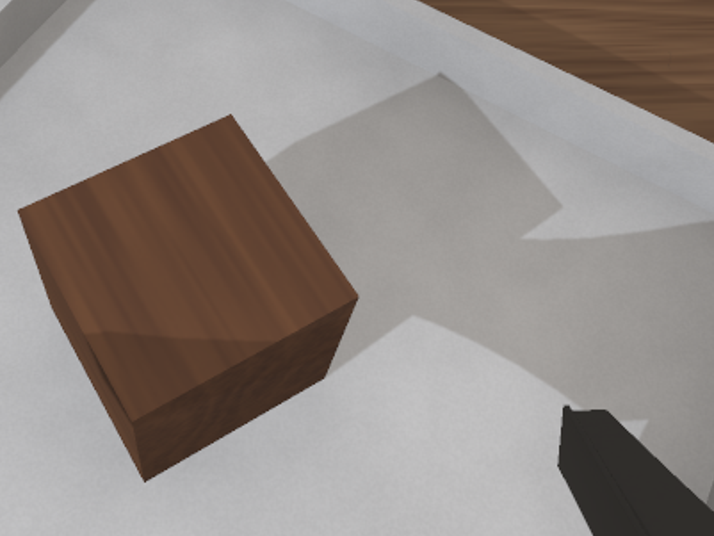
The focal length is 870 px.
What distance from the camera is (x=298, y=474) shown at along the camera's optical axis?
0.183 metres

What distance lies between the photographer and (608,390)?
8.03 inches

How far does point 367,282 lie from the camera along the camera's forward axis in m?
0.205

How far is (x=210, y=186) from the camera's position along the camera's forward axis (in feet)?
0.520

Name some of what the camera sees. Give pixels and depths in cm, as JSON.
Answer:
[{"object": "tray", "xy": [317, 501], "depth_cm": 18.2}, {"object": "block", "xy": [189, 291], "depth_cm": 14.9}]

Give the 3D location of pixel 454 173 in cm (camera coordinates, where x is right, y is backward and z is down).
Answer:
(2.4, -22.3, -2.4)

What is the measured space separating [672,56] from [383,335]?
127 mm

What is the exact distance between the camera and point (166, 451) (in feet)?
0.544

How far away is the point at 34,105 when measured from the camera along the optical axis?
0.211 meters

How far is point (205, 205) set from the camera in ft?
0.514

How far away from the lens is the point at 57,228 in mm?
149

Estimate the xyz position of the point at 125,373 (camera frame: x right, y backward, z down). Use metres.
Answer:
(-0.038, -0.141, 0.017)
